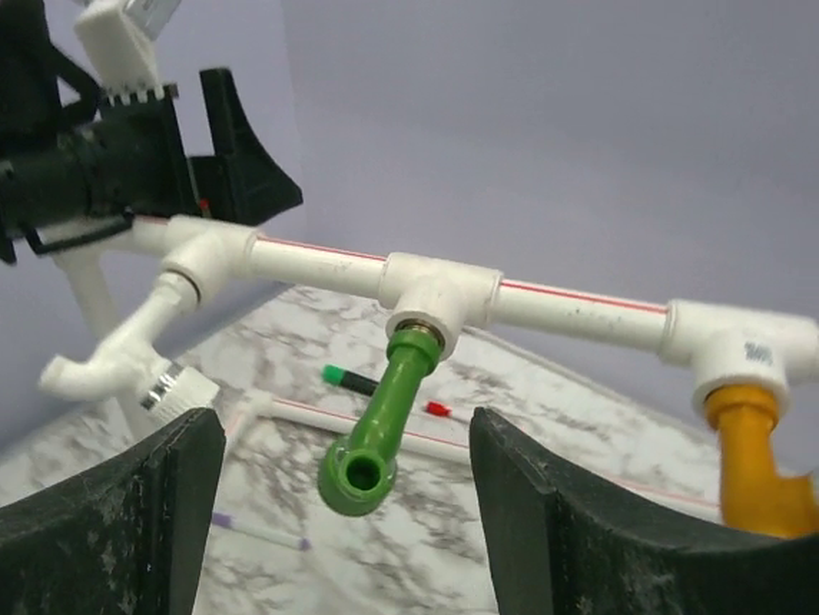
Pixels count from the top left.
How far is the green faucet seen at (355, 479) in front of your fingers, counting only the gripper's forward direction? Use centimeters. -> 2.7 cm
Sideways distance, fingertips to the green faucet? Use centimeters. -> 0.2 cm to the right
